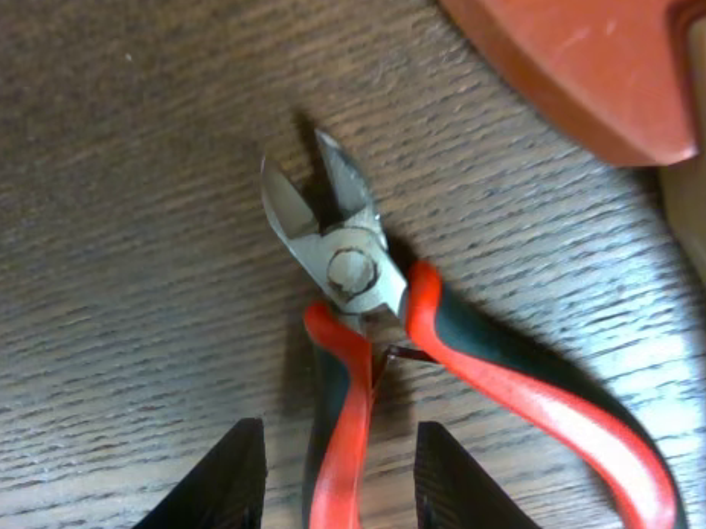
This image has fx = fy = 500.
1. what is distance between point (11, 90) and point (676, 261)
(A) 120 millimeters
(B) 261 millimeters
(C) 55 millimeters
(A) 120 millimeters
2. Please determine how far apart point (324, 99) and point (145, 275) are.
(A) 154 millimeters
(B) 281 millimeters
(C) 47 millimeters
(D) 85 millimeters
(C) 47 millimeters
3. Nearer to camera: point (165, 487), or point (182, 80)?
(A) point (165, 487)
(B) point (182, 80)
(B) point (182, 80)
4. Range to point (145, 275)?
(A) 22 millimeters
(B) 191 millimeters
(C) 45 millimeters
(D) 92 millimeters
(D) 92 millimeters
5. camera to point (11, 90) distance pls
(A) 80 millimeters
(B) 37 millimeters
(A) 80 millimeters
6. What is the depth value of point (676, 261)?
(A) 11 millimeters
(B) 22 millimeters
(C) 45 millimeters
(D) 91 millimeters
(D) 91 millimeters
